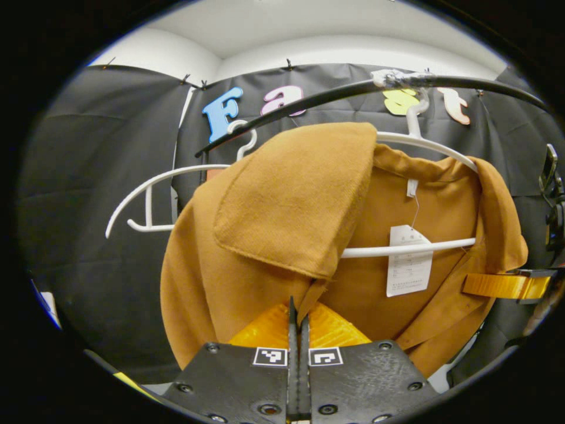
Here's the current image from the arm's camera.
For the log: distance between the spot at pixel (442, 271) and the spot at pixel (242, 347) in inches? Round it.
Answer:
About 8 inches.
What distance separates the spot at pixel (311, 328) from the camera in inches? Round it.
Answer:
About 3 inches.
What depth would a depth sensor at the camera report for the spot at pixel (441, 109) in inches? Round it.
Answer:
About 18 inches.
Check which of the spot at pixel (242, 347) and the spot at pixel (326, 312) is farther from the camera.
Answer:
The spot at pixel (326, 312).
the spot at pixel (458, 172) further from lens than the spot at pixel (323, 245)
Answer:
Yes.
